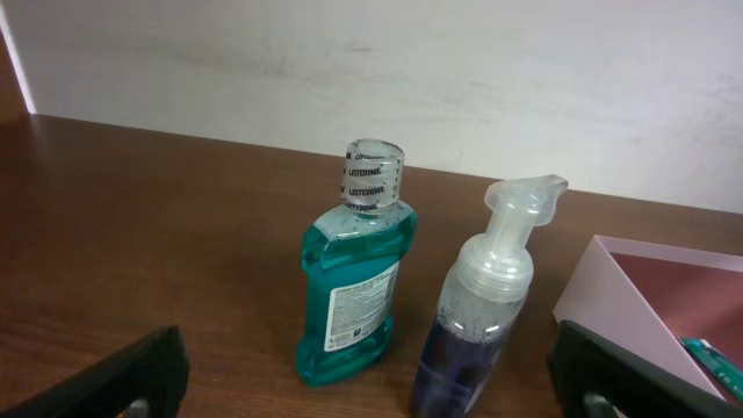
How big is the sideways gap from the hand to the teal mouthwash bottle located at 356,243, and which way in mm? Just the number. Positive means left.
+8

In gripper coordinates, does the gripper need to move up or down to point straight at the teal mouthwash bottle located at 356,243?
down

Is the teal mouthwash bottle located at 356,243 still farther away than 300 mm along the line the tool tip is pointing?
no

